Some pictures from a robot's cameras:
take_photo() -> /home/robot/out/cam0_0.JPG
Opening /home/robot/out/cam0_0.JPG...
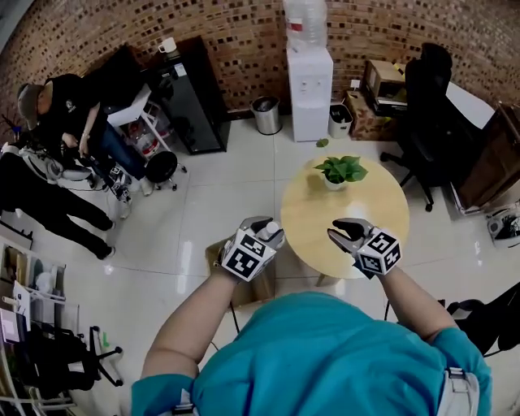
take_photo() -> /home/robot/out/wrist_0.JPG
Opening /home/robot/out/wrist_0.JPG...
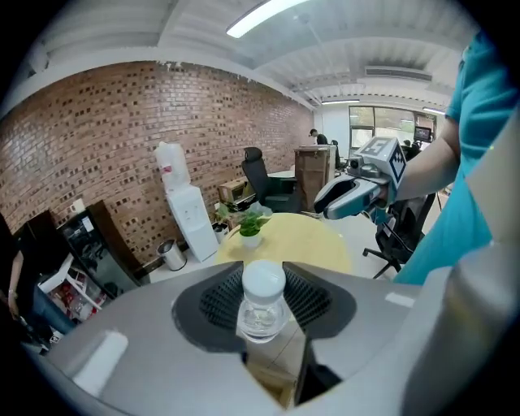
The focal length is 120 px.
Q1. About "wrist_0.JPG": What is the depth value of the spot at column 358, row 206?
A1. It's about 15.4 cm away.

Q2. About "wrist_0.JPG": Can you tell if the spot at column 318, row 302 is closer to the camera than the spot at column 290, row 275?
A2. yes

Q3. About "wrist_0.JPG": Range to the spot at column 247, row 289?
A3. The depth is 9.3 cm.

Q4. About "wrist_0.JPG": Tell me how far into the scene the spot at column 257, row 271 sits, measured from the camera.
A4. That's 10.0 cm.

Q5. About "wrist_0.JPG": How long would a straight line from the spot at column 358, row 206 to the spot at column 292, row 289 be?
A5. It comes to 14.9 cm.

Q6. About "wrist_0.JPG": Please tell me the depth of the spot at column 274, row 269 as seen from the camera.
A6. Depth: 10.1 cm.

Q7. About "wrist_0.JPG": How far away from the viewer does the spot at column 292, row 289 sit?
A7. 9.2 cm.

